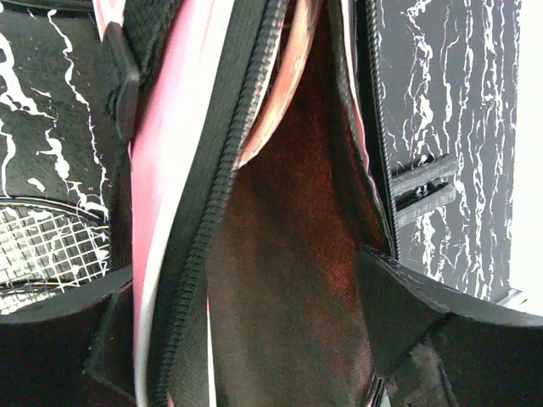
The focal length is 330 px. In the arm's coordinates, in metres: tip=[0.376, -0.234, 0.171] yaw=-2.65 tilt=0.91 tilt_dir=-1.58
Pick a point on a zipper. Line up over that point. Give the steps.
Zipper: at (260, 64)
Where the gripper would land: (172, 212)
Error right in the picture ≈ -0.040 m, after correcting for the viewing angle (in raw pixels, the point is right of the landing spot)
Error up in the picture ≈ 0.057 m
Picture right, in the arm's axes = (cos(yaw), sin(yaw)) = (cos(-2.65), sin(-2.65)) = (-0.882, -0.472)
Picture up, in the arm's axes = (-sin(yaw), cos(yaw)) = (0.472, -0.882)
Move = error right · picture right + error up · picture up = -0.040 · (-0.882, -0.472) + 0.057 · (0.472, -0.882) = (0.062, -0.031) m
New position = tip + move = (0.376, -0.234) + (0.062, -0.031) = (0.438, -0.265) m
Length of the move = √(0.062² + (-0.031)²) = 0.069 m
Lined up already (within 0.02 m)? 0.069 ≥ 0.02, so no
